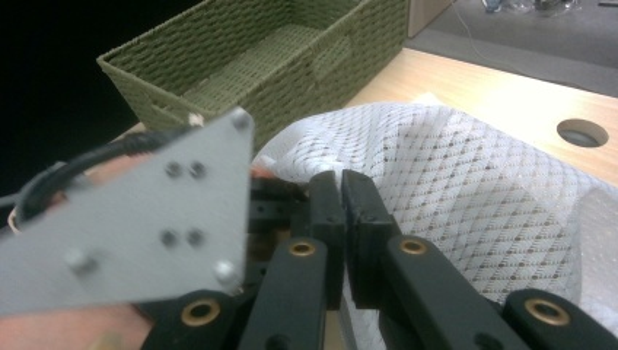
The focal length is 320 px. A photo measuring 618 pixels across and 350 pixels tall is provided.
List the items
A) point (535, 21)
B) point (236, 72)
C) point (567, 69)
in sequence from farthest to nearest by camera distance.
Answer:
point (535, 21) > point (567, 69) > point (236, 72)

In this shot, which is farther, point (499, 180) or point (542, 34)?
point (542, 34)

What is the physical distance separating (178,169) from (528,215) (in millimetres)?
168

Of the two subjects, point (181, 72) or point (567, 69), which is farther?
point (567, 69)

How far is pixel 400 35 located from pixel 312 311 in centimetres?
53.2

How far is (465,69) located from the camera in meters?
0.474

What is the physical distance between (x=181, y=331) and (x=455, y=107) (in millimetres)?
444

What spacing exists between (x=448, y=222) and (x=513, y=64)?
1.714 metres

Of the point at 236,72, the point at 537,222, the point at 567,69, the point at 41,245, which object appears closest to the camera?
the point at 41,245

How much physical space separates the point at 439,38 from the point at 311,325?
6.517ft

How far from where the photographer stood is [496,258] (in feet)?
0.537

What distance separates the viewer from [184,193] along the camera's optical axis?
0.243 ft

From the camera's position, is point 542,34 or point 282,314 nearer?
point 282,314

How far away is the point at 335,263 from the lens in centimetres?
9.8

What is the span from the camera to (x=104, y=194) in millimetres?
68

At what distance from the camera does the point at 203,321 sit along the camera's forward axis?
7.0cm

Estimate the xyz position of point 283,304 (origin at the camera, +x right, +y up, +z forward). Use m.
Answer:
(-0.005, -0.028, 0.068)

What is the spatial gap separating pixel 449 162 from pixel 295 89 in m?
0.237

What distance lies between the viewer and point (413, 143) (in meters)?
0.172

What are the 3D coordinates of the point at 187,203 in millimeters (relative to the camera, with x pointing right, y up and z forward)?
(-28, -7, 74)

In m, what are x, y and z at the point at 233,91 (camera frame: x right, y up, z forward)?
(-0.122, 0.138, 0.521)

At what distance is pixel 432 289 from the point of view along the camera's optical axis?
71 millimetres

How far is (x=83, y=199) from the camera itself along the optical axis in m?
0.066
